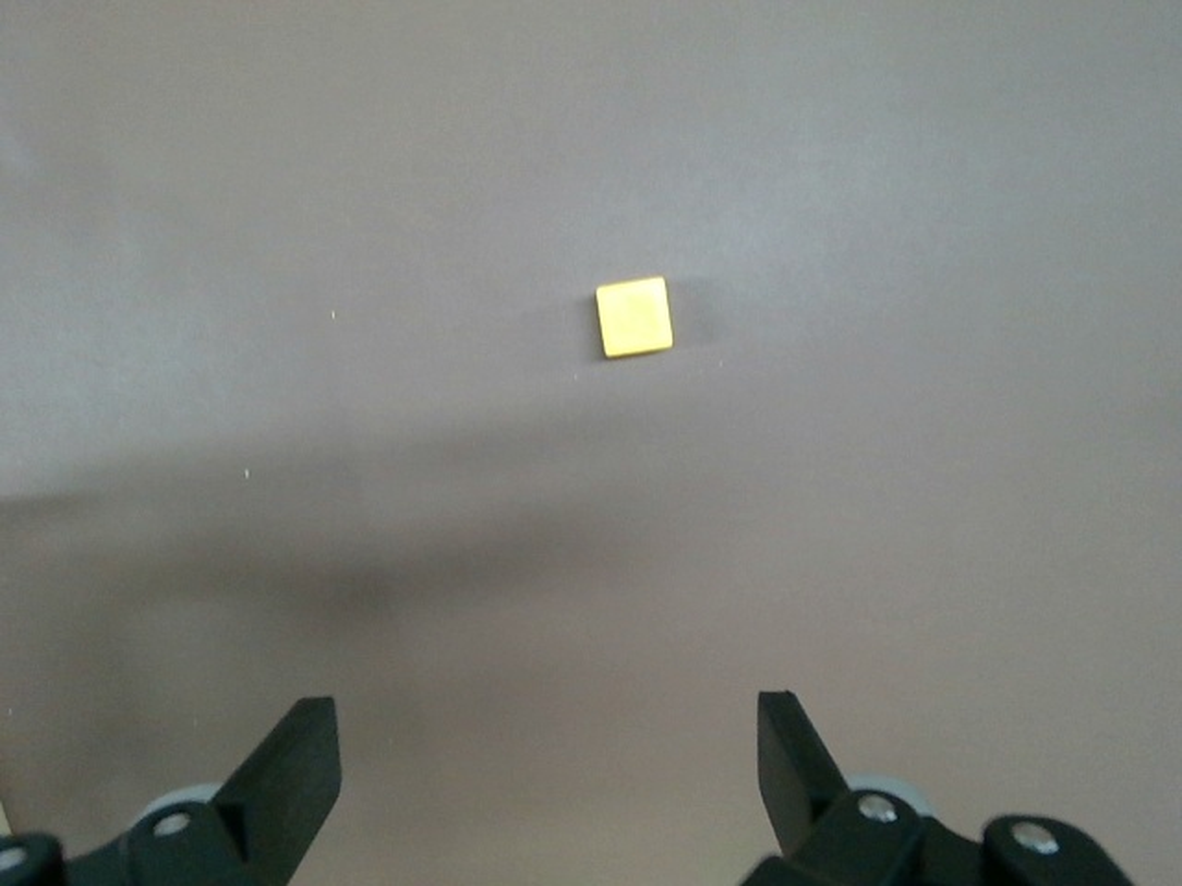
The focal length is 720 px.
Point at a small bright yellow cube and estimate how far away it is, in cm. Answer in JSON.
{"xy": [634, 309], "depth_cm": 53.7}
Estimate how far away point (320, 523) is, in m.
0.600
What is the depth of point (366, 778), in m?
0.638
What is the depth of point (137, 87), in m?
0.549
